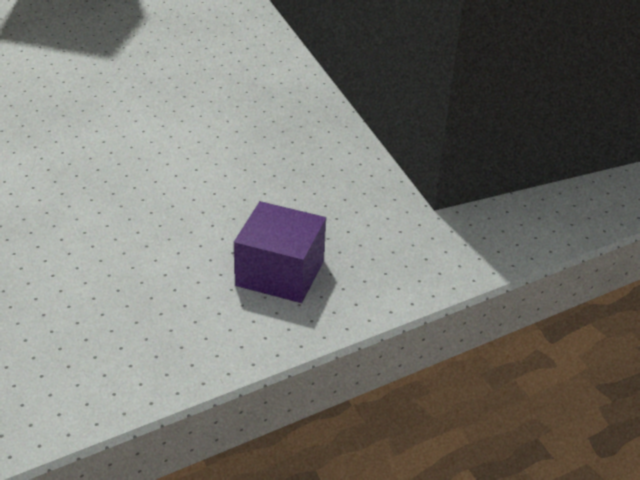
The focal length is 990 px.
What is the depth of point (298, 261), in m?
0.362
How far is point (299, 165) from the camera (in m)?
0.443
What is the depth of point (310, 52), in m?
0.519
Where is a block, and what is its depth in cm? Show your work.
Position in the image: (279, 251)
Edge pixels: (267, 294), (289, 208)
Size in pixels = sqrt((289 - 267)**2 + (294 - 208)**2) = 89 px
Actual size ~ 3.4 cm
Distance = focal length * actual size / size in pixels = 990 * 3.4 / 89 = 37.8 cm
